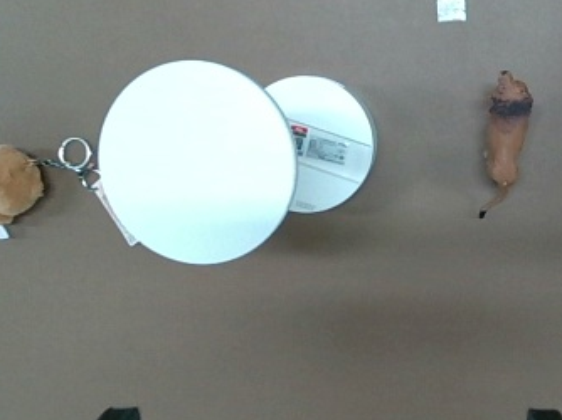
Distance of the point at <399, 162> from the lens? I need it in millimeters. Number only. 571
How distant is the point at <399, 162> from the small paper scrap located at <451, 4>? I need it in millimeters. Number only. 144
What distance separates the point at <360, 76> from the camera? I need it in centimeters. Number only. 56.6
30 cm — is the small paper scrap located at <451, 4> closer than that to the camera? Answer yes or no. no
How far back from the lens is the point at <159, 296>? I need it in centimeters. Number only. 64.6
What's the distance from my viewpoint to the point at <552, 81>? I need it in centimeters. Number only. 52.9
